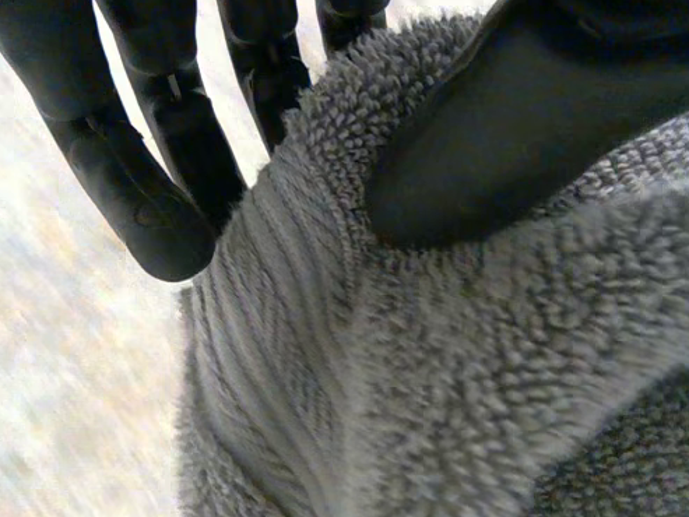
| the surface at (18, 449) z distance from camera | 49 cm |
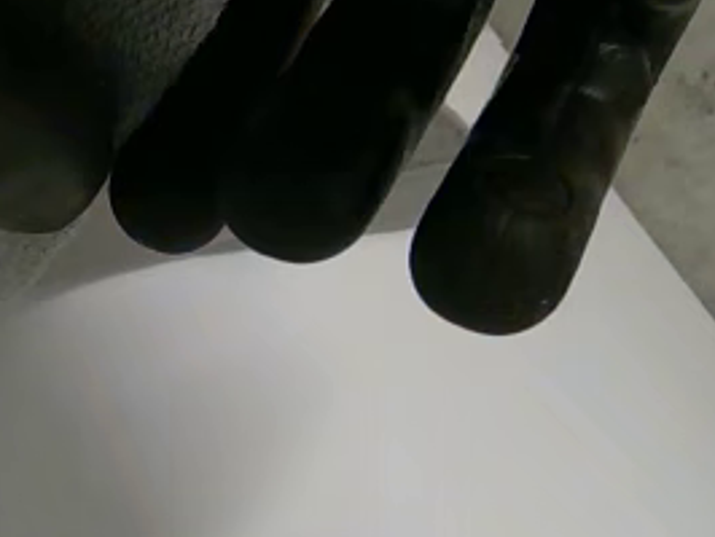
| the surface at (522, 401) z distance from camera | 35 cm |
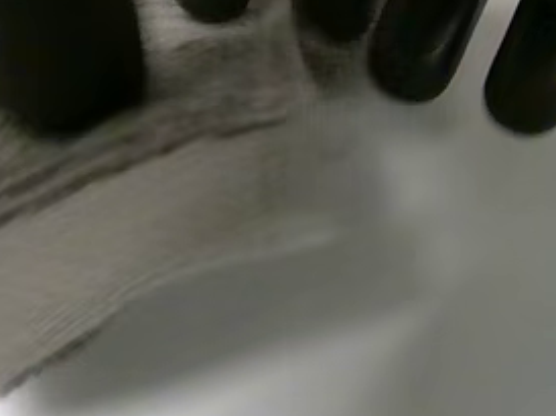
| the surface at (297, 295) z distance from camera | 14 cm |
